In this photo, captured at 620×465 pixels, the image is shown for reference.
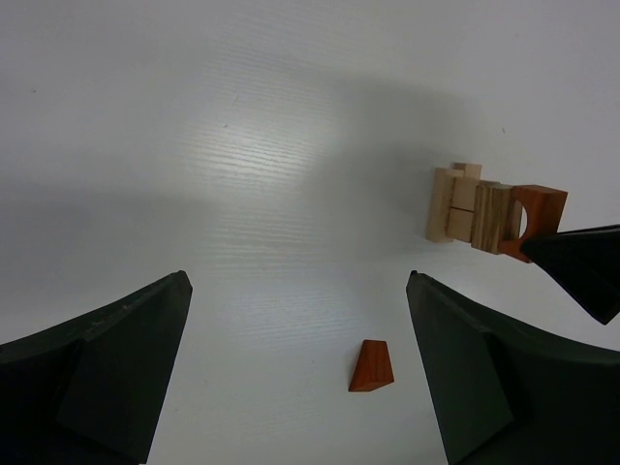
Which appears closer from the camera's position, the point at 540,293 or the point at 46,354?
the point at 46,354

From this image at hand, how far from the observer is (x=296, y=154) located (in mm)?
313

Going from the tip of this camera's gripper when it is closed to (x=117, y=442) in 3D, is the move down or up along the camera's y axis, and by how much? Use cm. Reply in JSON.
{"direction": "down", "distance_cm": 3.4}

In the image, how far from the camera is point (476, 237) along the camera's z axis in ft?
1.164

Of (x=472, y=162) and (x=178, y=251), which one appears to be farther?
(x=472, y=162)

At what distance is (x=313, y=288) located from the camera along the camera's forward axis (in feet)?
1.140

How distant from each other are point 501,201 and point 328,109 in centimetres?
17.1

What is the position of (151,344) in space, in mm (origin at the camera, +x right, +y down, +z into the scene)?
(-48, 33, 113)

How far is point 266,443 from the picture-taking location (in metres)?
0.363

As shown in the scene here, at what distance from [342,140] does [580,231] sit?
19.7cm

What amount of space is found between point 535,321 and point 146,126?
524 mm

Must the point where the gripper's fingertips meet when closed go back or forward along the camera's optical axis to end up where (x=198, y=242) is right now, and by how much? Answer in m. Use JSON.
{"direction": "forward", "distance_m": 0.144}

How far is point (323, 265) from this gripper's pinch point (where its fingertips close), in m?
0.199

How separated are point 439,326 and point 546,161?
43.6 cm

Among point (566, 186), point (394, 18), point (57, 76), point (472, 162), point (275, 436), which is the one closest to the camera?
point (57, 76)

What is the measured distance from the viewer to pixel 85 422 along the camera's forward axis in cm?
8.1

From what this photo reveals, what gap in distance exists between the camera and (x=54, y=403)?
0.233 ft

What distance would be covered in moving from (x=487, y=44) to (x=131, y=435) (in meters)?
0.429

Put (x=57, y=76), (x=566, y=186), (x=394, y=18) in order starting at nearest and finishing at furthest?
(x=57, y=76) → (x=394, y=18) → (x=566, y=186)

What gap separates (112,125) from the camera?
0.252 meters

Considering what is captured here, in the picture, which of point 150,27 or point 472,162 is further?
point 472,162

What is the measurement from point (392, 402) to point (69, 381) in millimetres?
410

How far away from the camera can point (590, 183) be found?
50.1cm

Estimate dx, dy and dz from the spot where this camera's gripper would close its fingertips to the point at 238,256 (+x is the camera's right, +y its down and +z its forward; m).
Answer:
(-0.054, 0.000, 0.161)

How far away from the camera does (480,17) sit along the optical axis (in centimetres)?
36.4

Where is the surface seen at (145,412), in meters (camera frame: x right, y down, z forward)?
(-0.049, 0.052, 0.109)

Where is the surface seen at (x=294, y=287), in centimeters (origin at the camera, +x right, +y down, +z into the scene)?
(-1.7, 4.8, 33.9)
